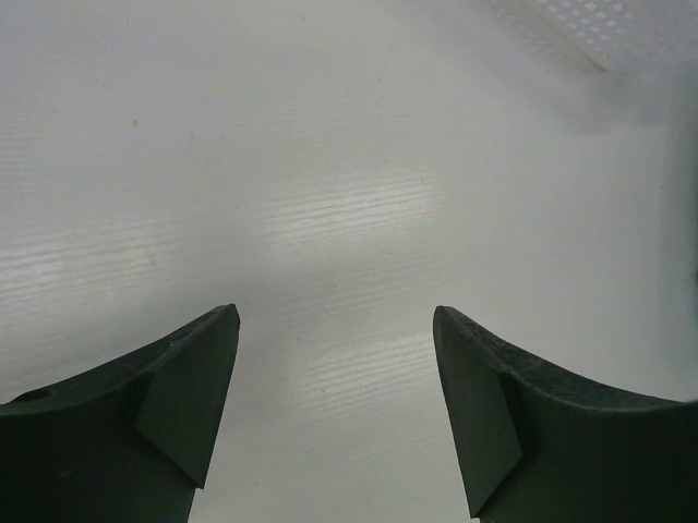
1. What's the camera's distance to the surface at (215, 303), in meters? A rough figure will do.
Around 0.23 meters
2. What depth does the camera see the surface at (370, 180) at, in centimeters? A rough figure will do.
Around 27 centimeters
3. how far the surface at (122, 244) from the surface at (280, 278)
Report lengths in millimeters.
Around 84 millimeters
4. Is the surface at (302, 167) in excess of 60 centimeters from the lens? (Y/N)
N
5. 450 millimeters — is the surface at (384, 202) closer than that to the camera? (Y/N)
Y
